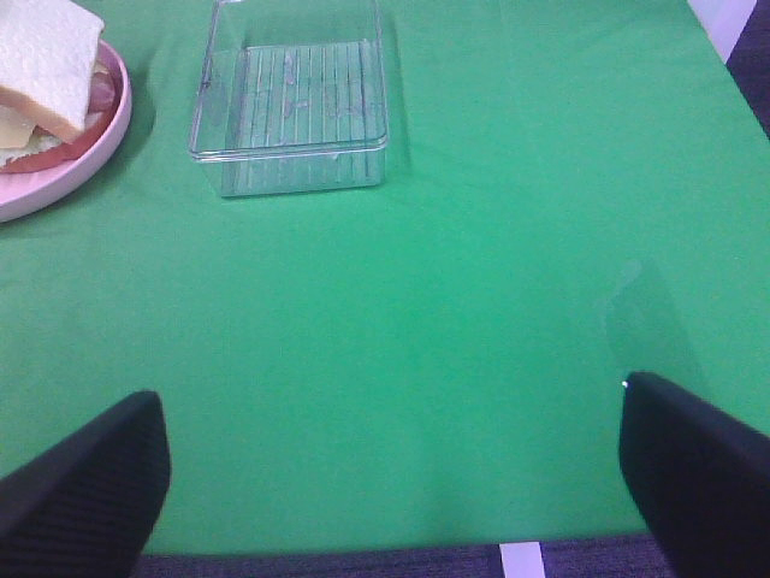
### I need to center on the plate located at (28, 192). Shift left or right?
left

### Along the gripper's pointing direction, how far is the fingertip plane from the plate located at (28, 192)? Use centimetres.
30

